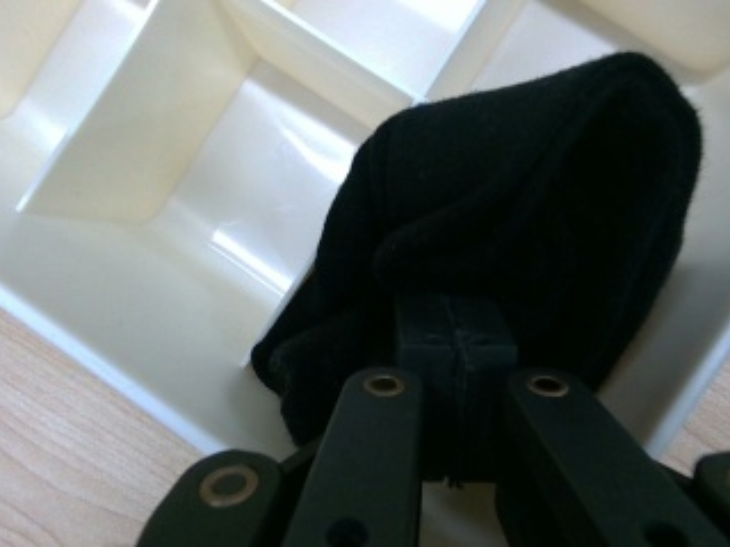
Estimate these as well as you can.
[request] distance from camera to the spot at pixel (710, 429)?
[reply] About 13.5 centimeters
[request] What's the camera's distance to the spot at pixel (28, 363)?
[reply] About 15.9 centimeters
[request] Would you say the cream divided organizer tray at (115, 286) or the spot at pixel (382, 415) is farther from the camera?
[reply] The cream divided organizer tray at (115, 286)
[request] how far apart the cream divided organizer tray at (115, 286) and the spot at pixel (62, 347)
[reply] About 2.9 centimeters
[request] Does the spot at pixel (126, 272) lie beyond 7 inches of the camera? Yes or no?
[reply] No
